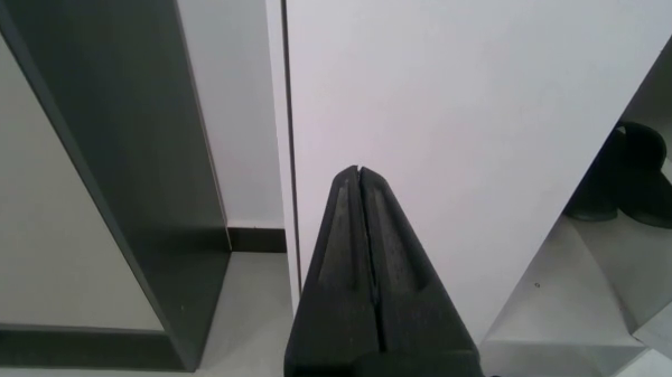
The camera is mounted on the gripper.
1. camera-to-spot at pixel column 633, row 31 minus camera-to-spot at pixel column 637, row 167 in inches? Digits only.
-7.5
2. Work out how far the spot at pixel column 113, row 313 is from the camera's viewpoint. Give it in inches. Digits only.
17.7
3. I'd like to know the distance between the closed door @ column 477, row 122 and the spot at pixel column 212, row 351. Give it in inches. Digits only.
21.5
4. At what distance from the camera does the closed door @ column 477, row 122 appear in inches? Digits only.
10.5
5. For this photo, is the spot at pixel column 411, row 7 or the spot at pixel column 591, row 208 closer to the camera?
spot at pixel column 411, row 7
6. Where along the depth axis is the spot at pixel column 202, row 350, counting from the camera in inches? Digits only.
23.2
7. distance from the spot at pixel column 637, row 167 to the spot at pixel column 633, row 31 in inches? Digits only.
10.1
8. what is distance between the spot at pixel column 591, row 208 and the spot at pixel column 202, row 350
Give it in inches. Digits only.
22.4
